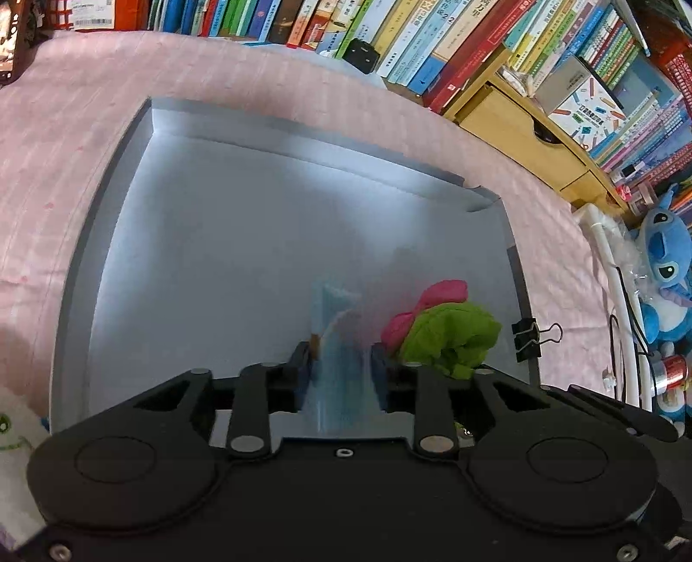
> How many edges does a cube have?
Twelve edges
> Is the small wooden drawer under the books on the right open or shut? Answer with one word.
Shut
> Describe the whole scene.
A black gripper reaches over a shallow grey tray or box that holds a light blue item and a bunched pink and green item. The tray rests on a pale pink cloth, with a black binder clip on its right edge. Rows of colourful books stand along the back, and a blue plush toy sits on the right.
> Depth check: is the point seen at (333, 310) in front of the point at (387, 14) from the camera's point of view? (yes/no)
yes
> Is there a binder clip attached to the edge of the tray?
Yes, a black one.
